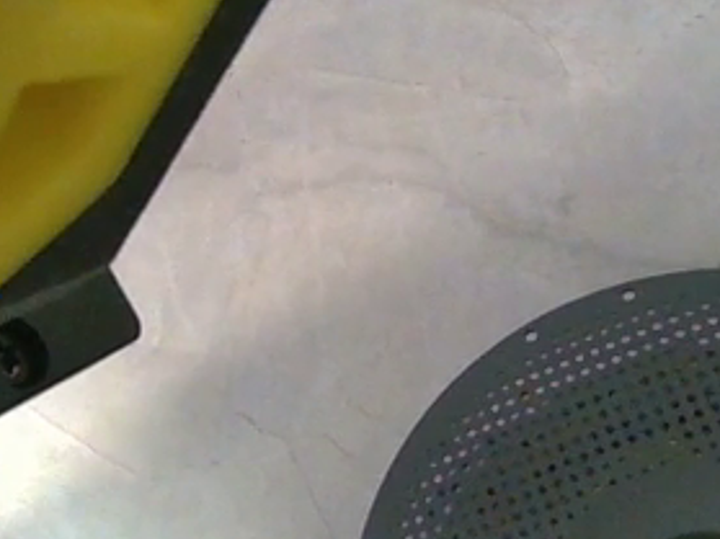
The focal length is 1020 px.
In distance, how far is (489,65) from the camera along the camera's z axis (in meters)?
0.432

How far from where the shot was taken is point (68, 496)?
43.1cm

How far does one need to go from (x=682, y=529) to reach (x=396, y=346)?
0.493 ft

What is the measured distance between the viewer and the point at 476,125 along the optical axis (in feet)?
1.392

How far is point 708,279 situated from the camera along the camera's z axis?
29.2cm

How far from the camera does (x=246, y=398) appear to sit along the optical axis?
0.416 m

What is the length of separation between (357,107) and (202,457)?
167 mm

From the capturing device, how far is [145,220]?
0.475m

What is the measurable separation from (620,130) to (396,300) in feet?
0.351

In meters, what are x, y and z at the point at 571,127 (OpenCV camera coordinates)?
(0.081, -0.055, 0.406)

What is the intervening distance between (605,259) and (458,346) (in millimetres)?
62

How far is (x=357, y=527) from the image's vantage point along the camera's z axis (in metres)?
0.375

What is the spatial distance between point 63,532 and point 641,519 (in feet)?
0.837

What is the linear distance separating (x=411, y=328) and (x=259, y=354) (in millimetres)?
67

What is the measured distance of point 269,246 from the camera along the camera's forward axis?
44.1 centimetres

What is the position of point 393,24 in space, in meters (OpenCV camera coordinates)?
(0.014, -0.110, 0.462)

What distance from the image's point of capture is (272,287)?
0.432m

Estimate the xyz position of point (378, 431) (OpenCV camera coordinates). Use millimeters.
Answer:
(6, 62, 387)
